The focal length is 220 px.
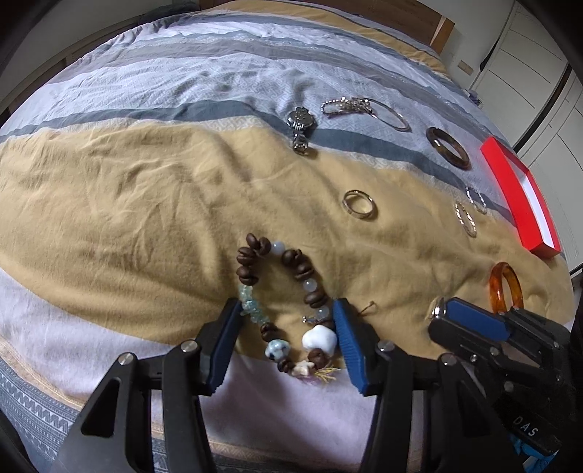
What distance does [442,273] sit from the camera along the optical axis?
12.4 centimetres

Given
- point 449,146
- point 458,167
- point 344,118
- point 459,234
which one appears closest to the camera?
point 459,234

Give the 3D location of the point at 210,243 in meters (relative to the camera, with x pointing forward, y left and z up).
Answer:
(0.106, 0.039, 0.001)

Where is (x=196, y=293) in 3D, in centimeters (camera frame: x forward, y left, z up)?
(9.7, 4.3, -2.3)

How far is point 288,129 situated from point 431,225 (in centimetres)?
13.4

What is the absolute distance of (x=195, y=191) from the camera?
11.8cm

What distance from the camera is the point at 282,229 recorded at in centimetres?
11.7

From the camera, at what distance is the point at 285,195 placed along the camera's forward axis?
128mm

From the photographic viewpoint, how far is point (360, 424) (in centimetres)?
7.7

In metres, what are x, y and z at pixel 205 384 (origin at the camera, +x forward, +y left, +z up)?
(0.061, 0.028, -0.047)

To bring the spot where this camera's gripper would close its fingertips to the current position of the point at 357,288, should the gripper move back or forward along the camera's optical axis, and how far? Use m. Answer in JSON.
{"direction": "back", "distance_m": 0.021}

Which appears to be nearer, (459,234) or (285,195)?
(285,195)

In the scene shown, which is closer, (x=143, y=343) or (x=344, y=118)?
(x=143, y=343)

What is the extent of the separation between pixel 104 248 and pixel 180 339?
0.069 m

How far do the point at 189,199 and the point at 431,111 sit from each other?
0.391 m

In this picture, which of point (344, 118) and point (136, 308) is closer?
point (136, 308)

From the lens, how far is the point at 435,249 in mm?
131

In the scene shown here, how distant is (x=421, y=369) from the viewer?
65 millimetres

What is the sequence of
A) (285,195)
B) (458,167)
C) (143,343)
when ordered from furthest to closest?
(458,167) → (285,195) → (143,343)

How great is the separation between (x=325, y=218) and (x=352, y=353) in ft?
0.245

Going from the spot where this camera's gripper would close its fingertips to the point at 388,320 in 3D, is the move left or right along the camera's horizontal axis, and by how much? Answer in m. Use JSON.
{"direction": "right", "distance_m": 0.053}

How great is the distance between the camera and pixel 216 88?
0.178 metres

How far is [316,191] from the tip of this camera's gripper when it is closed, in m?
0.070

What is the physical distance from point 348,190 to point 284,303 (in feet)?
0.278

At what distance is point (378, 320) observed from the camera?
104 millimetres

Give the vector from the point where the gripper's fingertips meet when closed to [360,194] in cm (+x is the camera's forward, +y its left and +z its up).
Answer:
(0.8, -4.7, 6.7)

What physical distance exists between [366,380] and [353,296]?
0.162 ft
